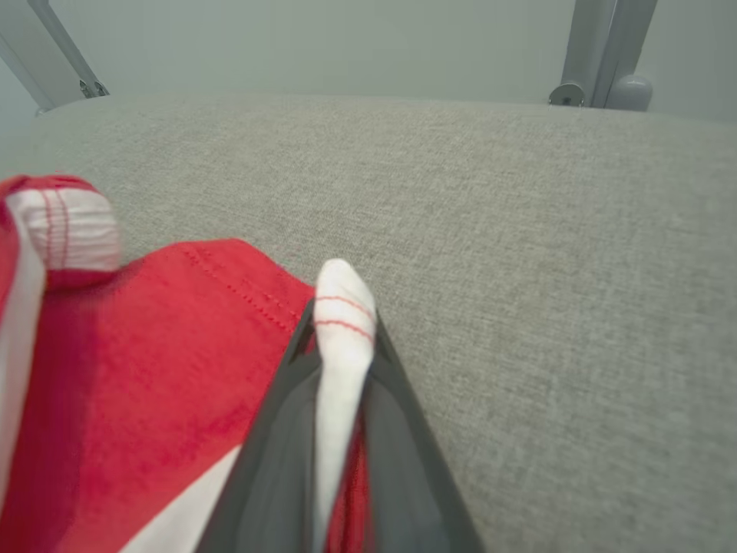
Prompt: Compute the depth of point (30, 59) in camera coordinates.
Response: 26.3 in.

Prompt: What's the depth of point (220, 295) in this frame?
Response: 4.5 in.

Prompt: What is the direct line distance between point (136, 349) and point (631, 86)?
Response: 19.4 in.

Prompt: Give the depth of point (335, 64) relative to the camera.
Response: 19.7 in.

Prompt: Checking: how far is point (136, 349) from my camera right now?
Response: 4.0 in.

Prompt: Compared with point (250, 276), is point (631, 86) farther from the camera? Return a boolean.
Response: True

